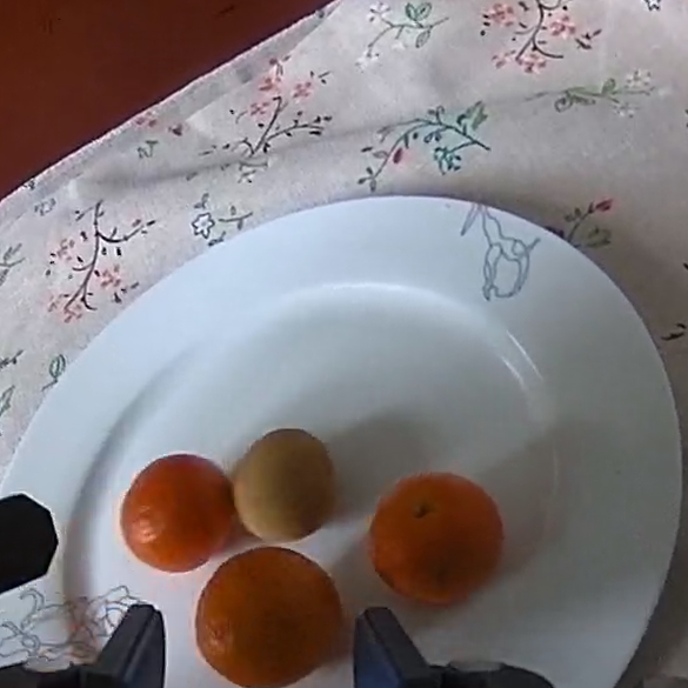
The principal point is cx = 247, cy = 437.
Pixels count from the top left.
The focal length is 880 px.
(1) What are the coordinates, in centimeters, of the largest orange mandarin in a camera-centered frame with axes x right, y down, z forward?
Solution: 0.5, 4.4, 19.6
